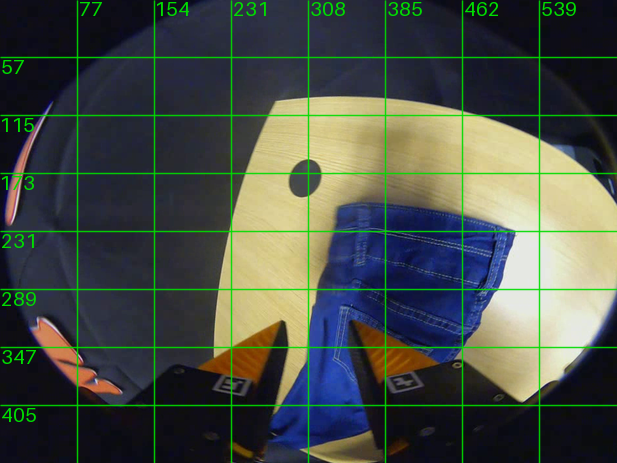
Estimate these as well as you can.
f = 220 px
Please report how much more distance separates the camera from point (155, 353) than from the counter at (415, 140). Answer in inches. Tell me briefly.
Just about 3.7 inches.
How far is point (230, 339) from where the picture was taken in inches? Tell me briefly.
About 16.2 inches.
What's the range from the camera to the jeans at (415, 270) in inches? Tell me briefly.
It's 7.0 inches away.
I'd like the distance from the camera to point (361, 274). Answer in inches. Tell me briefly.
Maybe 8.4 inches.
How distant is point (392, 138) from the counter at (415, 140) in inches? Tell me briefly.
About 1.1 inches, straight-line.
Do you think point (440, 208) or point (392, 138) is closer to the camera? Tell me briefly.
Looks like point (440, 208).
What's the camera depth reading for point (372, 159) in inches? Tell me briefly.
It's 8.5 inches away.
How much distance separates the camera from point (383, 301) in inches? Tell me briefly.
That's 7.5 inches.
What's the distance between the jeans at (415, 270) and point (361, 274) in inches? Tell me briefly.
About 2.3 inches, straight-line.
